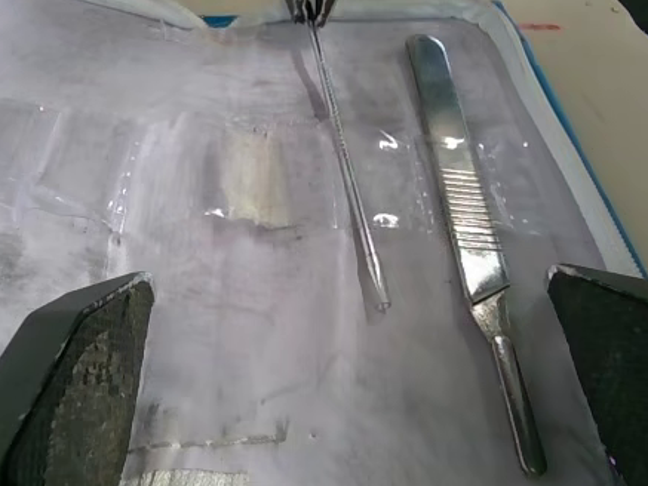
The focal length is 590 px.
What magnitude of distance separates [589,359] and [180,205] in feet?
0.249

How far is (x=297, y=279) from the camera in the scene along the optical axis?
0.105 m

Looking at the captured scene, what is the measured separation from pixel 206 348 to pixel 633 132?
4.31 inches

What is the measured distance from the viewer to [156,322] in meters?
0.097

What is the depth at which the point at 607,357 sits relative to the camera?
85 millimetres

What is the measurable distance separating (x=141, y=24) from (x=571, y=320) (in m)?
0.129

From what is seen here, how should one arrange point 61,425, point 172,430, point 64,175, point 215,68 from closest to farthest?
point 61,425 → point 172,430 → point 64,175 → point 215,68

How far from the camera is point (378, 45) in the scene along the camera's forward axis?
14.8 cm

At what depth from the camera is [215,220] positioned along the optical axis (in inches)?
4.36

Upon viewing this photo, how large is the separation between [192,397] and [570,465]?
57 mm

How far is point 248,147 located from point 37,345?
0.220 ft

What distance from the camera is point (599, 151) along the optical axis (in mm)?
131

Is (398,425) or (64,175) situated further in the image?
(64,175)

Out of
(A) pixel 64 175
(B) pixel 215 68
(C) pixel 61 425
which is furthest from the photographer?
(B) pixel 215 68

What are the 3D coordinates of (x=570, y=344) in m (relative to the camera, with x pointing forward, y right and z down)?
(0.092, 0.038, 0.016)

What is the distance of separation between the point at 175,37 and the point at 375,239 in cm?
8.1

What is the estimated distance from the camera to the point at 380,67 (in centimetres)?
14.2

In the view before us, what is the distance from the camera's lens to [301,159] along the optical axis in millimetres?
123

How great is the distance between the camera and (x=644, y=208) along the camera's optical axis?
0.120 metres

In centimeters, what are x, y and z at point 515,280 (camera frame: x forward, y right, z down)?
(10.6, 3.4, 0.7)

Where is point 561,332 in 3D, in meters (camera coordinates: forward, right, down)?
(0.099, 0.040, 0.015)

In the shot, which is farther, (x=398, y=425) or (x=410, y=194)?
(x=410, y=194)

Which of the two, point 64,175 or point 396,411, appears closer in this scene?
point 396,411
